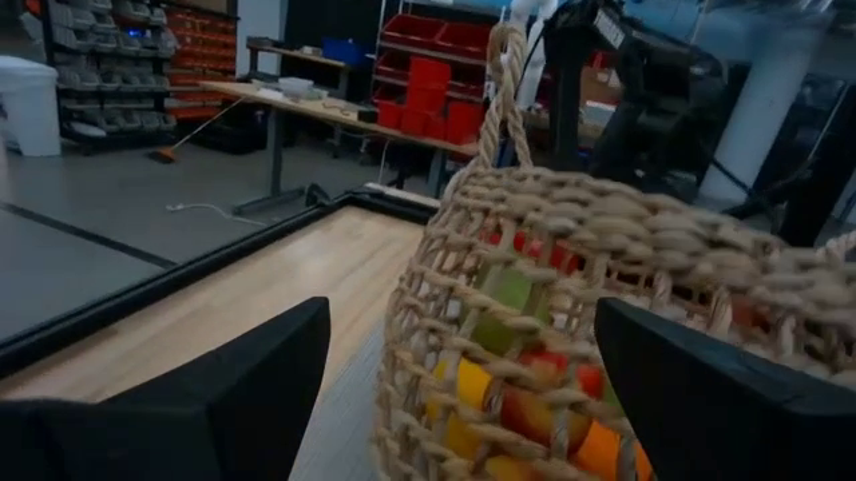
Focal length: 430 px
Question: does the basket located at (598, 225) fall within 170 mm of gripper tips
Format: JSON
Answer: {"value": true}

